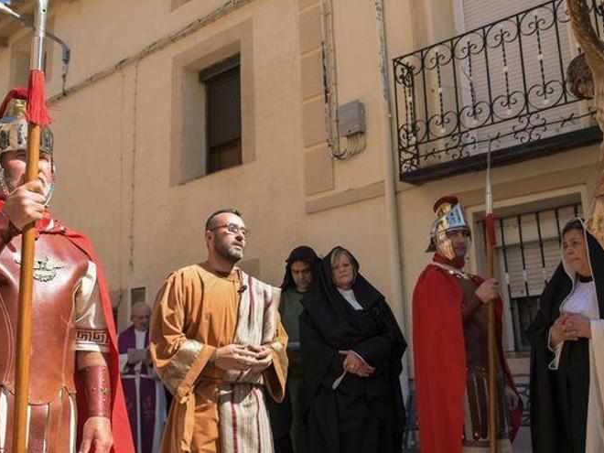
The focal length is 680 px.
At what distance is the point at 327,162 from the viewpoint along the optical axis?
21.7 feet

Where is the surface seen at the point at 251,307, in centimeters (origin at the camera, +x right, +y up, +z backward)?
(-28, -45, -377)

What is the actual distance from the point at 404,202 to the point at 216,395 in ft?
9.93

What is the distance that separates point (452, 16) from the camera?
629cm

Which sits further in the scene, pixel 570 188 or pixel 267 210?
pixel 267 210

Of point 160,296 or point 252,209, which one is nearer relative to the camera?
point 160,296

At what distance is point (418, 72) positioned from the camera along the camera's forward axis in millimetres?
6062

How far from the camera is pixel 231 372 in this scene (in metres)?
3.52

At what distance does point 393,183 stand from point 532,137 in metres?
1.24

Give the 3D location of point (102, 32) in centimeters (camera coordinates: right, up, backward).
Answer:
(-284, 277, -980)

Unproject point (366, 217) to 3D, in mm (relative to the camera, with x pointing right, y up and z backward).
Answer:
(593, 84, -6234)

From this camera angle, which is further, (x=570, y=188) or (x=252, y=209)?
(x=252, y=209)

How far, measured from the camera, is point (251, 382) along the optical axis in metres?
3.61

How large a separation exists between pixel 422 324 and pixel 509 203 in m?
1.62

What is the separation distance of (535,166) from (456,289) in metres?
1.55

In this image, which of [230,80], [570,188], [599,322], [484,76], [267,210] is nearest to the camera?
[599,322]

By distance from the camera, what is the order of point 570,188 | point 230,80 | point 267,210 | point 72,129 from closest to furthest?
point 570,188 < point 267,210 < point 230,80 < point 72,129

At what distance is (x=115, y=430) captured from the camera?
2566 millimetres

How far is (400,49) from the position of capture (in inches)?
246

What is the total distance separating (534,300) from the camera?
541 cm

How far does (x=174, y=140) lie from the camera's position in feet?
27.2

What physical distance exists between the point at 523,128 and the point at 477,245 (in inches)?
40.8

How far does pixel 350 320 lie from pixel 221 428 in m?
1.54
